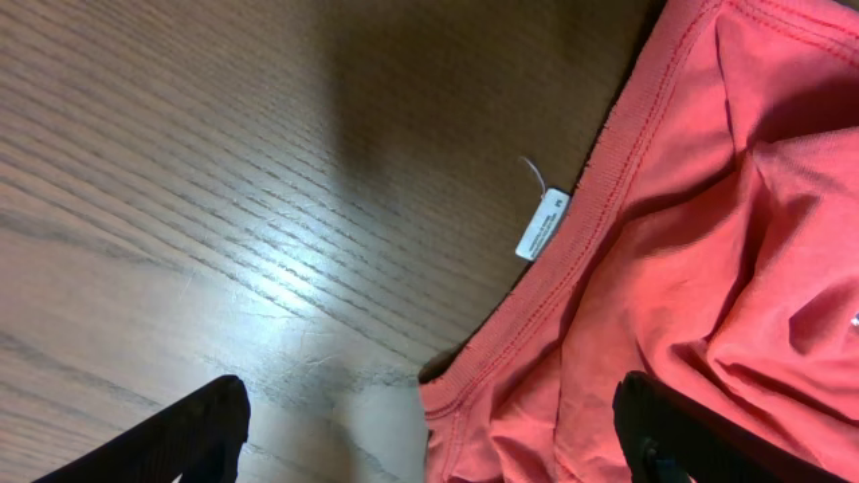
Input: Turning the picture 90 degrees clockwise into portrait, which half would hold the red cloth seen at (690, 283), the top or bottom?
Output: bottom
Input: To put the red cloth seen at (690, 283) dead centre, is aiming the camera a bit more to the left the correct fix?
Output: no
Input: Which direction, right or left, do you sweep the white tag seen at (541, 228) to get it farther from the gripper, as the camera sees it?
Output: right
